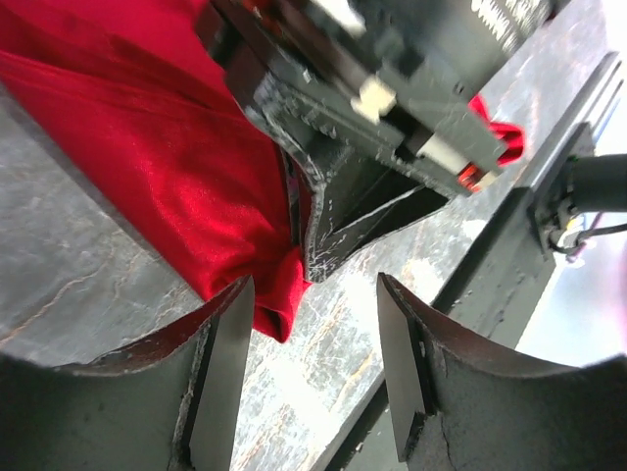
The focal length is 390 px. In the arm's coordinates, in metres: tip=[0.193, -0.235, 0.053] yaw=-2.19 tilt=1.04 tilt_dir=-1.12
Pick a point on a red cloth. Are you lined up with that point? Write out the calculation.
Red cloth: pixel (116, 76)
Going straight down, the gripper lands at: (269, 277)
Offset right in the picture ≈ -0.061 m
Offset up in the picture ≈ 0.079 m
Picture right, in the arm's axes = (cos(yaw), sin(yaw)) = (cos(-2.19), sin(-2.19)) = (-0.580, -0.814)
Picture up, in the arm's axes = (-sin(yaw), cos(yaw)) = (0.814, -0.580)
Move = offset right × picture right + offset up × picture up = -0.061 × (-0.580, -0.814) + 0.079 × (0.814, -0.580) = (0.100, 0.004) m
Goal = tip + move = (0.193, -0.235) + (0.100, 0.004) = (0.293, -0.231) m
Distance to move = √(0.100² + 0.004²) = 0.100 m
Lined up (within 0.02 m)? 0.100 ≥ 0.02, so no
